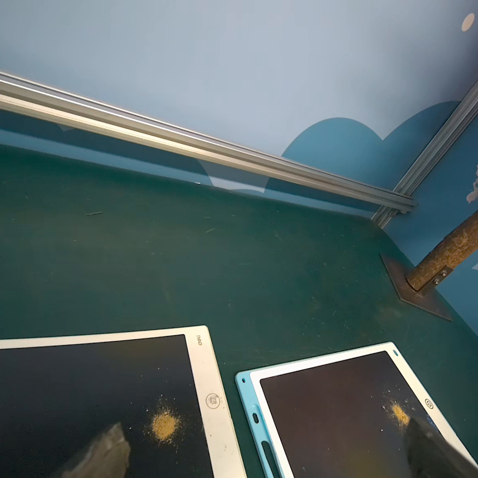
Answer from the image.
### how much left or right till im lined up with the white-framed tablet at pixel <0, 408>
left by 17.7 centimeters

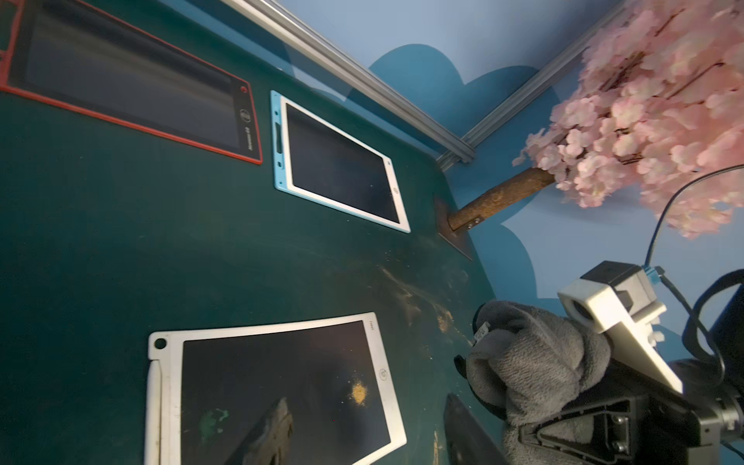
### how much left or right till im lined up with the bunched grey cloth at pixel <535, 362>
right by 12.0 centimeters

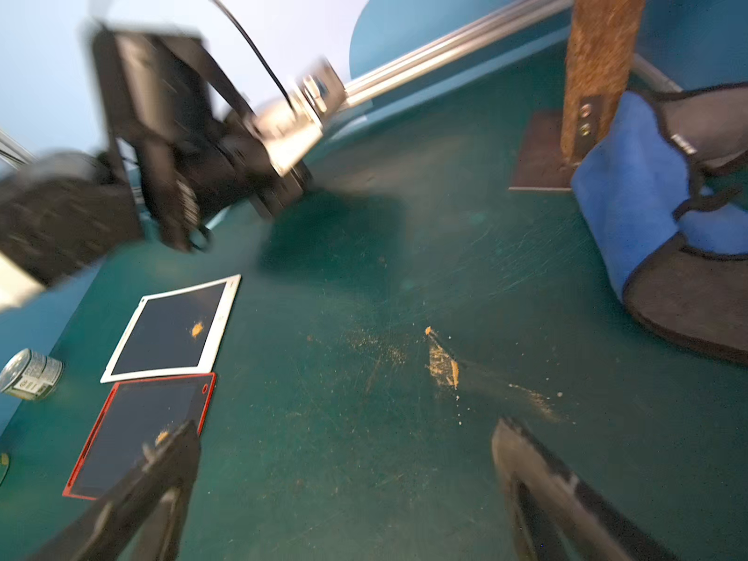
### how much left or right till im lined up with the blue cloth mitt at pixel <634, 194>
right by 23.8 centimeters

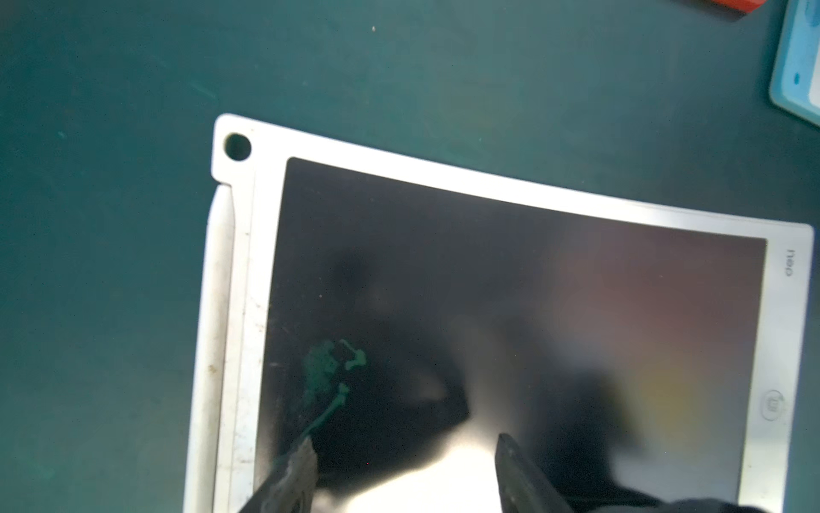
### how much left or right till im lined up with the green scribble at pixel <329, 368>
left by 2.6 centimeters

